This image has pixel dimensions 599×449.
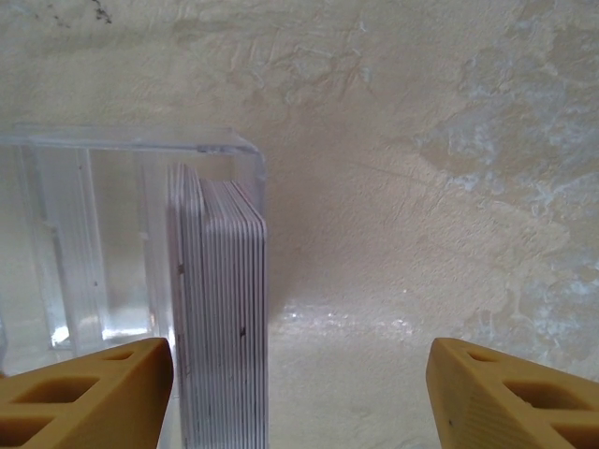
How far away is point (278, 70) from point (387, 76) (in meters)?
0.040

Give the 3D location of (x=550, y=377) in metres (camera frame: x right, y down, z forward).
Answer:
(0.049, 0.030, 0.071)

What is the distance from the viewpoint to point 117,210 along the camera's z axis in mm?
157

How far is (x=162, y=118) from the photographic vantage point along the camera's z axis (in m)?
0.146

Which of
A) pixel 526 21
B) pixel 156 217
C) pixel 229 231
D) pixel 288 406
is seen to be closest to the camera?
pixel 229 231

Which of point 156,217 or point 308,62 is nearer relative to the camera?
point 308,62

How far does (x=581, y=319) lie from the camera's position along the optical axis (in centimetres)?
15.3

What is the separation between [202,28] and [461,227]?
12.6 centimetres

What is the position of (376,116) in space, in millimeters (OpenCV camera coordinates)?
(30, -40, 139)

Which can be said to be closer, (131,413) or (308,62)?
(131,413)

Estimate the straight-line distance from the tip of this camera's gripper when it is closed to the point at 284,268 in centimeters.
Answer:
6.7

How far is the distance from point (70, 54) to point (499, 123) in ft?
0.546

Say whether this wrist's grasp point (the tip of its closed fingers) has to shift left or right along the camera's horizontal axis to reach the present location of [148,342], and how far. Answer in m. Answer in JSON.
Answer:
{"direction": "left", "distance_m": 0.036}

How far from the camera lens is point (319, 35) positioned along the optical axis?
133mm

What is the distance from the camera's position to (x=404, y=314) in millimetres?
160

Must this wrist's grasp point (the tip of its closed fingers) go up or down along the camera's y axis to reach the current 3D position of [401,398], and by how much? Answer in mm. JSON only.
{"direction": "down", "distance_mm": 48}

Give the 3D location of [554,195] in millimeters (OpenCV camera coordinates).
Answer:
(99, -10, 141)

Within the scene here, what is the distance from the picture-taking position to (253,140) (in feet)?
0.478

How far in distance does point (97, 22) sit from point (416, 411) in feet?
0.702

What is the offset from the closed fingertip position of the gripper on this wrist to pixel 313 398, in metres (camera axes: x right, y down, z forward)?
(0.007, 0.050, 0.082)

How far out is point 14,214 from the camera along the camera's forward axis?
0.536 ft

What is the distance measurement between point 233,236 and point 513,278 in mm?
130

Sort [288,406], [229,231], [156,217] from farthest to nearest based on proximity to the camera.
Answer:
1. [288,406]
2. [156,217]
3. [229,231]

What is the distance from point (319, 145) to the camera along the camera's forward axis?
0.473ft

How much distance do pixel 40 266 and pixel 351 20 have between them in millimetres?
171

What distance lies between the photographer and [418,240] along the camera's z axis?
0.495 ft
